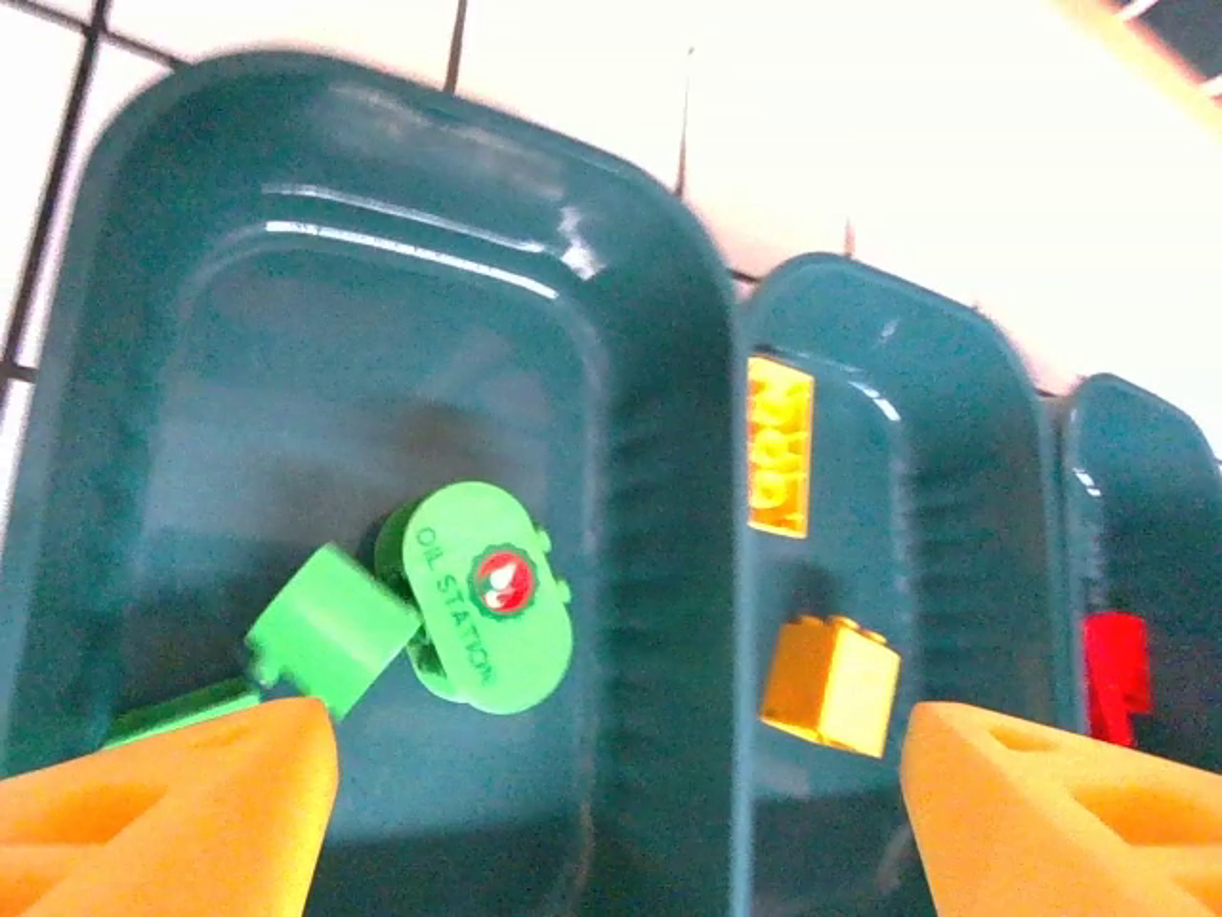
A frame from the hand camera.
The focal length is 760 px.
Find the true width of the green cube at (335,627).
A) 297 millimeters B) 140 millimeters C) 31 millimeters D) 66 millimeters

C

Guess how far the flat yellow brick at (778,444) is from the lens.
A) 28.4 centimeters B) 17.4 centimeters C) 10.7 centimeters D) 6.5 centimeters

A

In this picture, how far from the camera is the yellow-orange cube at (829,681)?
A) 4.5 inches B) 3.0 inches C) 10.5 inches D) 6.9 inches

C

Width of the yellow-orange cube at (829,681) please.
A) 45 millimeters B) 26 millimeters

A

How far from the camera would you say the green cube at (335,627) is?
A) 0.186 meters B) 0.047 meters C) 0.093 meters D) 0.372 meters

A

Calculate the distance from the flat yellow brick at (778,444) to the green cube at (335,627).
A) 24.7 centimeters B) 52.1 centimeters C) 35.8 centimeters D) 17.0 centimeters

D

